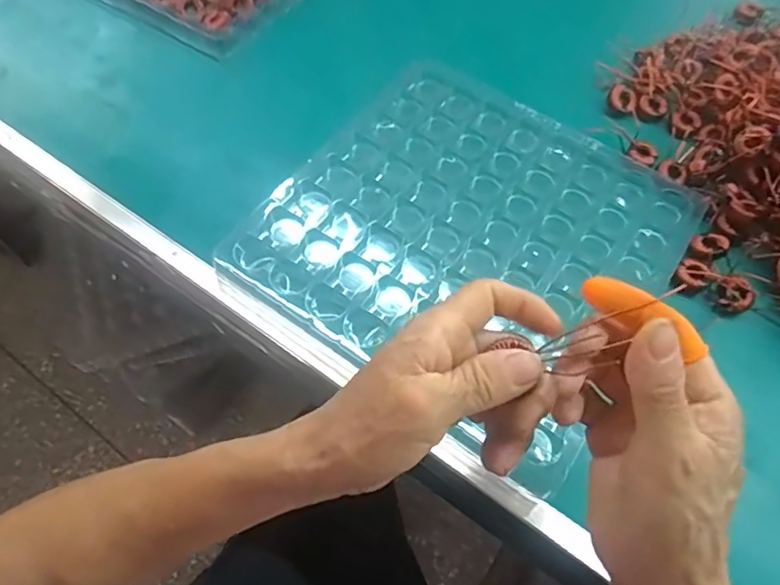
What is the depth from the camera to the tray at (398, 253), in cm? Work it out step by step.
Edge pixels: (226, 237), (565, 482)
Real size parallel to the image plane: about 33.1 cm
Size in the image = sqrt((565 - 226)^2 + (482 - 237)^2) = 418 px
Focal length: about 560 px
Distance from the camera = focal length * real size / size in the image = 560 * 33.1 / 418 = 44.3 cm
